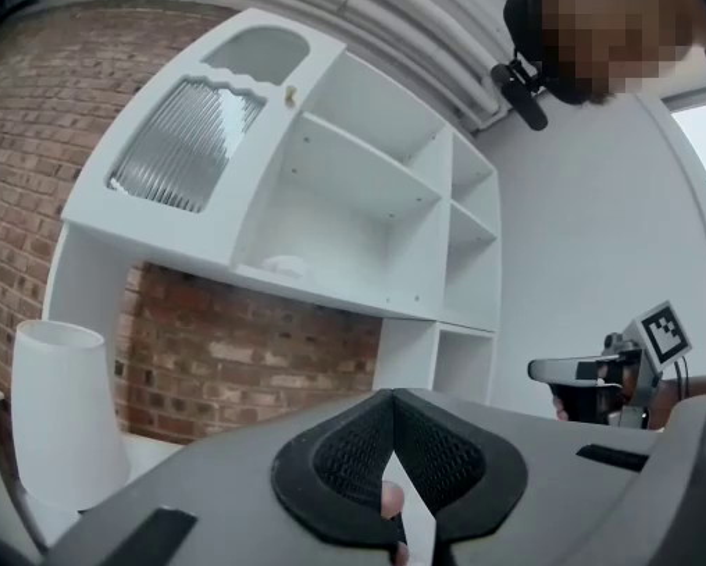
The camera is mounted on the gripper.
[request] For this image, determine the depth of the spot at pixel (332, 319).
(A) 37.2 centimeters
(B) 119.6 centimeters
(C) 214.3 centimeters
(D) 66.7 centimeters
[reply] D
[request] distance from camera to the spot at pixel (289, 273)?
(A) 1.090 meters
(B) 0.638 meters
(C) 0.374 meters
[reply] C
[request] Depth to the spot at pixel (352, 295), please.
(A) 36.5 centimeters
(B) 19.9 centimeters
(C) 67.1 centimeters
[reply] A
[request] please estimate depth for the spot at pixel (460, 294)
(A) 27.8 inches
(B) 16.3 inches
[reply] A
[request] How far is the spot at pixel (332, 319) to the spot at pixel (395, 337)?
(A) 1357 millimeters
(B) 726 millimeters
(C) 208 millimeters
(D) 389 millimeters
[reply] C
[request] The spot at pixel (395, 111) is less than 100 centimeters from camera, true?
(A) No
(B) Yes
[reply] B
